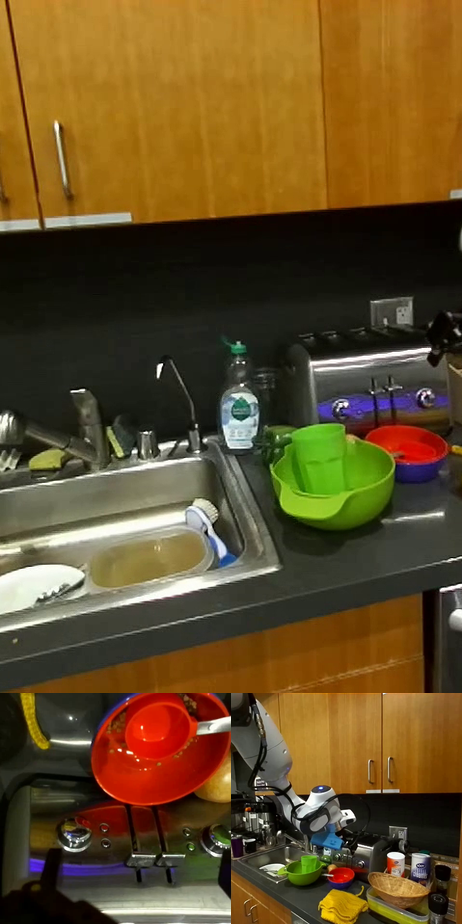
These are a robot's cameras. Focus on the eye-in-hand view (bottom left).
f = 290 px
> How wide does the round chrome knob seen at <74, 834> measure?
The true width of the round chrome knob seen at <74, 834> is 3.4 cm.
> From where this photo was taken, how far away is the round chrome knob seen at <74, 834>?
In this image, the depth of the round chrome knob seen at <74, 834> is roughly 28.9 cm.
